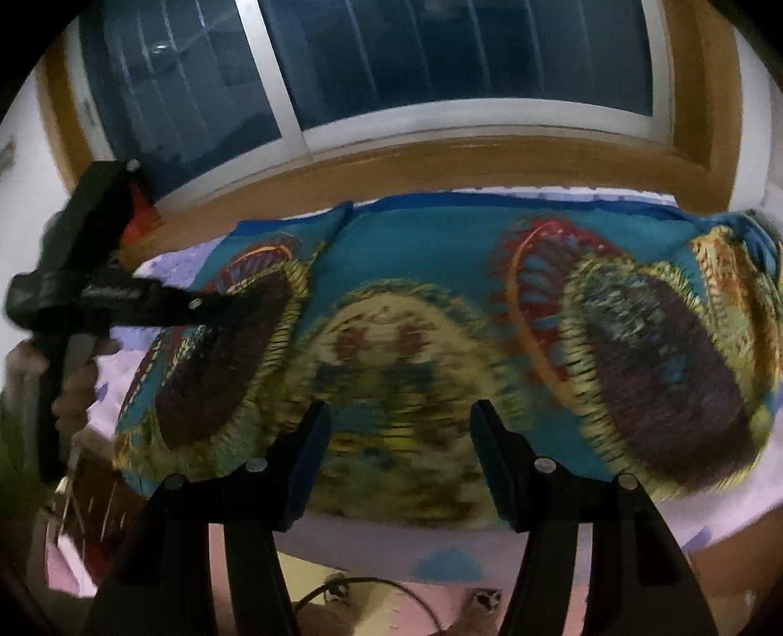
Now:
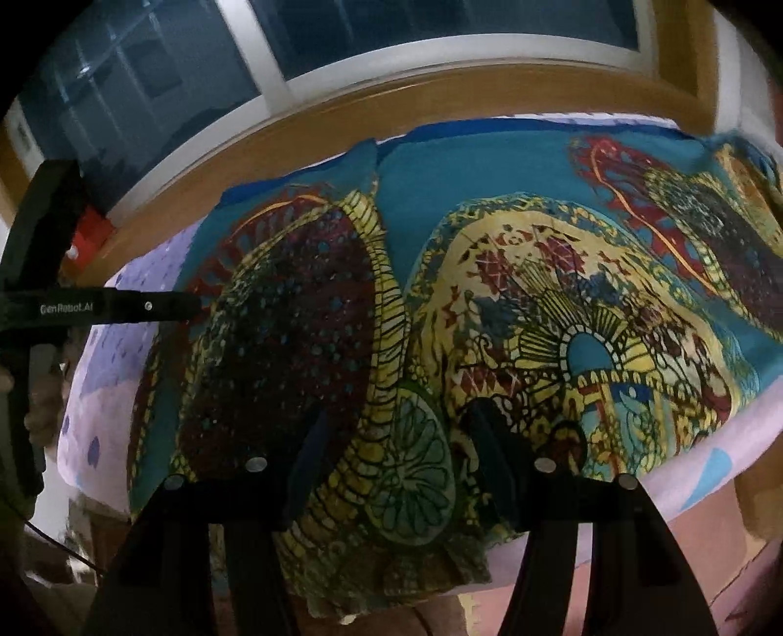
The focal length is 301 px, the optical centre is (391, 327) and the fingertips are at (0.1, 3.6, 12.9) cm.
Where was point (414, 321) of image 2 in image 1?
[286, 365]
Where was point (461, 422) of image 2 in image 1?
[273, 431]
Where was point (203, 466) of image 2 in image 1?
[163, 415]
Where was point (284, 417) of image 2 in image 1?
[206, 399]
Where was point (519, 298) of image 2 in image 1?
[354, 367]
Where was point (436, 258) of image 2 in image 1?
[324, 325]
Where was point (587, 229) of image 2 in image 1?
[454, 319]
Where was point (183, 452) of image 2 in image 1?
[155, 405]
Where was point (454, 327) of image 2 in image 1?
[301, 375]
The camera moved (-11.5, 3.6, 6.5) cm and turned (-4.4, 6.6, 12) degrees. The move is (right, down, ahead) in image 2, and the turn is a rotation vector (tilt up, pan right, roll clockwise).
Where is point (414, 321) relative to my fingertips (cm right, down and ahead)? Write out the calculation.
In image 1: (286, 365)
Lens distortion: small
With the camera's turn undone = (286, 365) rotated by (4.4, -6.6, -12) degrees = (255, 368)
Parallax in x = 255 − 414 = -159 px
Pixels from centre = 255 − 391 = -136 px
Depth = (focal length × move right − pixels from centre × move ahead) ÷ parallax = (301 × (-11.5) − (-136) × 6.5) ÷ (-159) = (-3461.5 − (-884)) ÷ (-159) = -2577.5 ÷ (-159) = 16.2 cm
Right of the camera = (x − centre x) × depth ÷ focal length = (414 − 391) × 16.2 ÷ 301 = 1.2 cm
Down from the camera = (y − centre y) × depth ÷ focal length = (321 − 327) × 16.2 ÷ 301 = -0.3 cm
Offset = (right, down, depth) − fingertips = (1.2, -0.3, 16.2) − (0.1, 3.6, 12.9) = (1.1, -3.9, 3.3) cm
If I closed now, would that point be between the fingertips? no
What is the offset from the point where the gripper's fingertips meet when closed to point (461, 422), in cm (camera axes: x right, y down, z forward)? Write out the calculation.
In image 1: (273, 431)
Lens distortion: too large to triangulate
Estimated depth ≈ 11.9 cm
Right of the camera ≈ 2.9 cm
Down from the camera ≈ 4.0 cm
Offset = (right, down, depth) − fingertips = (2.9, 4.0, 11.9) − (0.1, 3.6, 12.9) = (2.8, 0.4, -1.0) cm
If I closed now, would that point be between the fingertips? maybe
